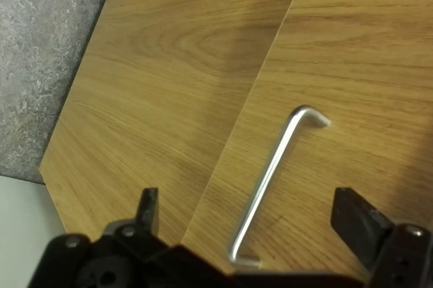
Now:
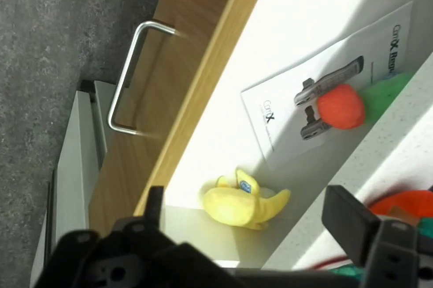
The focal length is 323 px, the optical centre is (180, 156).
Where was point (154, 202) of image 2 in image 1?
on the gripper
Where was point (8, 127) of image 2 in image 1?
out of view
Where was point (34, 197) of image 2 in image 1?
out of view
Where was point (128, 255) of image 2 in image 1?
on the gripper
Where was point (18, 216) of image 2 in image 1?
out of view
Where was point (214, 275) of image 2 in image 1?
on the gripper
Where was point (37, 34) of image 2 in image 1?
out of view
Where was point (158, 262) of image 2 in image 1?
on the gripper
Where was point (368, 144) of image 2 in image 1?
out of view
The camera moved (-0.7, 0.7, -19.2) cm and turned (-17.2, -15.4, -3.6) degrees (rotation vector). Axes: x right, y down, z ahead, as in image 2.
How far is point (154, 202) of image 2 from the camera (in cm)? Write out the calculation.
Same point in image 1: it moves with the camera, so can't triangulate
Estimated depth ≈ 13.8 cm
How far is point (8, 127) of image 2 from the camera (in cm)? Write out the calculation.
Same point in image 1: out of view, so can't triangulate
Estimated depth ≈ 111.1 cm
